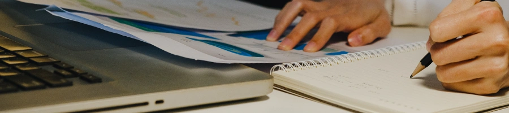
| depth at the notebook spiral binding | 70.5 cm |
